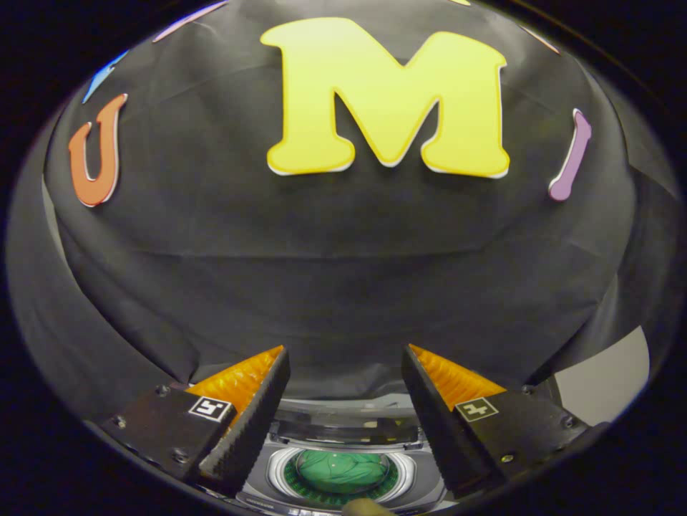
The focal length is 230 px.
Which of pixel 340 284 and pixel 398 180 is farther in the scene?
pixel 340 284

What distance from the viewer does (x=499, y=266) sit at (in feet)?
1.42

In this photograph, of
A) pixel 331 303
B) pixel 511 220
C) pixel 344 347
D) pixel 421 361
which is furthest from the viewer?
pixel 344 347

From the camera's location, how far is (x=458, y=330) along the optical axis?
1.964 feet

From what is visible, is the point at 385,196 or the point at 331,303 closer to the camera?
the point at 385,196

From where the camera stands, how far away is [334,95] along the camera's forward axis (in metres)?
0.22

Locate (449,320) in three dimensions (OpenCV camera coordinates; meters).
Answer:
(0.288, 0.195, 0.559)

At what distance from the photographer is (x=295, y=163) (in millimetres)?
285

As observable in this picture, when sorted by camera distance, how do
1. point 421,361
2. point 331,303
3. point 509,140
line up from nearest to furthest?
1. point 421,361
2. point 509,140
3. point 331,303

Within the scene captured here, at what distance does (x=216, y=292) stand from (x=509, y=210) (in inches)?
25.28

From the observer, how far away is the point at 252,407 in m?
0.07

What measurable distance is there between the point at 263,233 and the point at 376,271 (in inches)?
8.42

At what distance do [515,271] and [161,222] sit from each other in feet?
2.59

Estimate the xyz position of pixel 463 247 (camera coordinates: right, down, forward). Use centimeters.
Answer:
(22.4, -2.3, 39.2)

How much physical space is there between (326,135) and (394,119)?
0.308 ft

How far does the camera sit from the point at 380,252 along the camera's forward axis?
0.39m

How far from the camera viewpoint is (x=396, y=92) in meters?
0.22

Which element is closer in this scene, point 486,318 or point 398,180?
point 398,180

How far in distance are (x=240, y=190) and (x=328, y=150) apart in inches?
5.86

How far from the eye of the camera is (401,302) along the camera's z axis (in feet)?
1.60

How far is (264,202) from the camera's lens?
1.075 ft

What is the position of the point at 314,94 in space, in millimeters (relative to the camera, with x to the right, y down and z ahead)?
(-40, -243, 223)

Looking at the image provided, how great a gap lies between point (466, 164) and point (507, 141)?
10.6 centimetres
